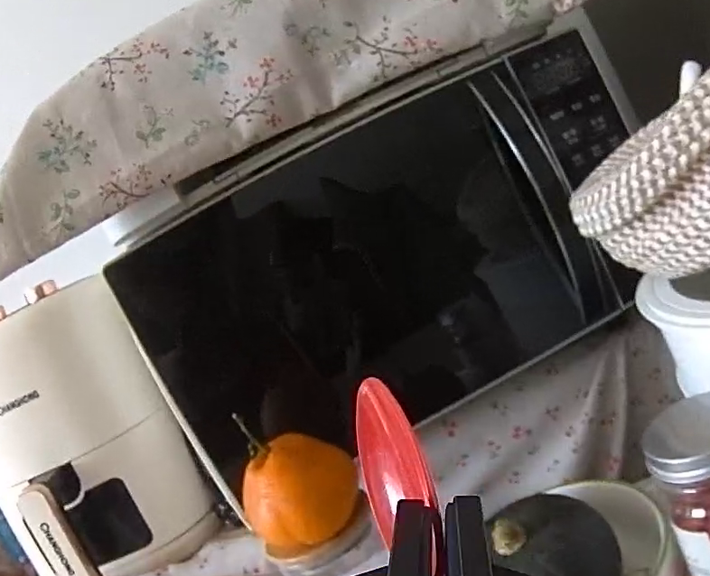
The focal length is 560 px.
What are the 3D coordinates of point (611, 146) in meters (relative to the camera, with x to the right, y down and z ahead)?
(0.220, -0.126, 0.533)

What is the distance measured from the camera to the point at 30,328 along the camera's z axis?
0.572 meters

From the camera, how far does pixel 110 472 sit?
0.581 m

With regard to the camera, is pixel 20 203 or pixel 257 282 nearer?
pixel 20 203

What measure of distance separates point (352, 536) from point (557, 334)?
0.260m

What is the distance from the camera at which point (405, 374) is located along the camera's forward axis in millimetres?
548

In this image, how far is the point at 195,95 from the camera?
489 mm

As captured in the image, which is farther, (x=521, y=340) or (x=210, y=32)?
(x=521, y=340)

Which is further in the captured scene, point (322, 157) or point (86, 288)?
point (86, 288)

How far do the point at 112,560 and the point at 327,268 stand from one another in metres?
0.356

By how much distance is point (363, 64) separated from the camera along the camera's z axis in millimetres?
499

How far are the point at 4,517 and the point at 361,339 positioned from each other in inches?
18.60

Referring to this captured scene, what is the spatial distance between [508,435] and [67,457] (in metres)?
0.419

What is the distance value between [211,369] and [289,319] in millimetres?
76

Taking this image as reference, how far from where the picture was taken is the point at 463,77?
1.704ft

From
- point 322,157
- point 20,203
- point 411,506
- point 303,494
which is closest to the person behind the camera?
point 411,506

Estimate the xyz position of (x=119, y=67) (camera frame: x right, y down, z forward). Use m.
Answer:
(-0.192, -0.177, 0.486)

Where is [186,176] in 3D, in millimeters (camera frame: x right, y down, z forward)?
(-129, -85, 487)

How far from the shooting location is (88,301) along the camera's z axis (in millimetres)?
606

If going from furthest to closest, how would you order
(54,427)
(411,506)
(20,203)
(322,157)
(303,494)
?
(54,427)
(322,157)
(20,203)
(303,494)
(411,506)

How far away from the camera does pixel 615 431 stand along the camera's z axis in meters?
0.592

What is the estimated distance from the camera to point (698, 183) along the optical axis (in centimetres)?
31.7

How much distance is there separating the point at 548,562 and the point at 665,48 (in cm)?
65.4
